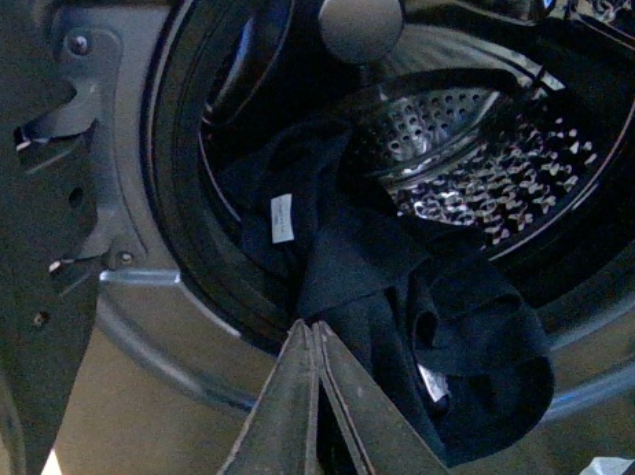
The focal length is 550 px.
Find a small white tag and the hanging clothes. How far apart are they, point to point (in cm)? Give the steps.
Small white tag: at (282, 218), depth ≈ 47.0 cm
Hanging clothes: at (458, 339), depth ≈ 42.8 cm
Offset across the image ≈ 16.6 cm
Depth offset = 47.0 − 42.8 = 4.2 cm
Straight-line distance = √(offset across the image² + depth offset²) = √(16.6² + 4.2²) = 17.1 cm
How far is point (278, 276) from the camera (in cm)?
45.4
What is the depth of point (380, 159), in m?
0.832
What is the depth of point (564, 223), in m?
0.456
